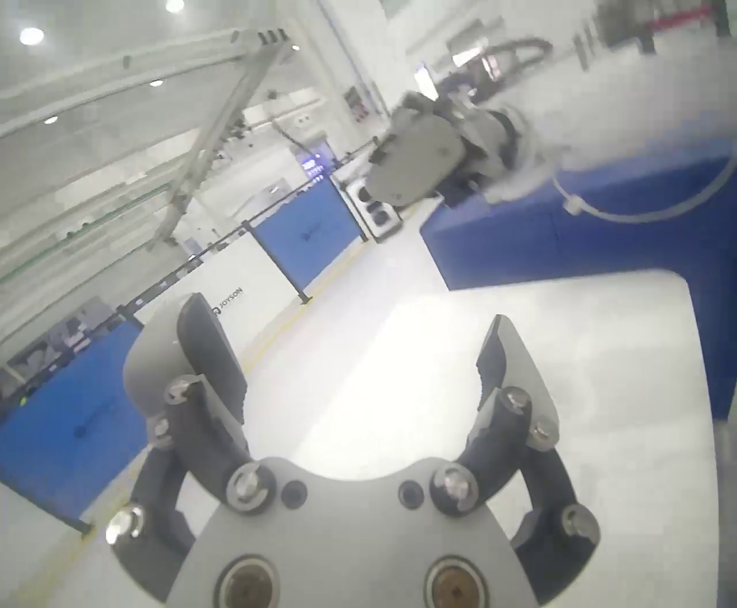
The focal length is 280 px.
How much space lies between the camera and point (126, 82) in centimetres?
329.5

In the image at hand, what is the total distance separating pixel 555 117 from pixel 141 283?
243.78 inches

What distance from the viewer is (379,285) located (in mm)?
2768

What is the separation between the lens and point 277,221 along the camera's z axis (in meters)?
3.33

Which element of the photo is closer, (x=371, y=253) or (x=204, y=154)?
(x=371, y=253)

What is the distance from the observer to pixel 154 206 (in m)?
5.02

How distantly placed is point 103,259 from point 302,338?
4.40 m

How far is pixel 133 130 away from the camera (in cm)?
425.3

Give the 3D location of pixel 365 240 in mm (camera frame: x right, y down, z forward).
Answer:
(112, -978, 4319)

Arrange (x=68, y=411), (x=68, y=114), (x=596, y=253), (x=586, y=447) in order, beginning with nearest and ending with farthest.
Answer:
(x=586, y=447) < (x=596, y=253) < (x=68, y=411) < (x=68, y=114)

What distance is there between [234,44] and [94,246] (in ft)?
13.23

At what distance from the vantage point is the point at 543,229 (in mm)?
584

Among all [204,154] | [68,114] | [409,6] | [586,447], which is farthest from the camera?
[204,154]

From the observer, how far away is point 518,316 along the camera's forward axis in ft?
1.77

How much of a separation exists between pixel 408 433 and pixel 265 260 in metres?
3.07

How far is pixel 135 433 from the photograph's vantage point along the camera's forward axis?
7.629ft

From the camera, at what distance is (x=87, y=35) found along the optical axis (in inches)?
106.81

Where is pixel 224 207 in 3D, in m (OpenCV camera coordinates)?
(-2.537, -1.817, 5.149)

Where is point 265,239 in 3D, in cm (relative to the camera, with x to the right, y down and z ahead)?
(-108.3, -75.3, 321.5)

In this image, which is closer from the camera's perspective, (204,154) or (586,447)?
(586,447)

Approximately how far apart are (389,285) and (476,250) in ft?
6.41

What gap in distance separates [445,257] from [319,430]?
0.55 metres
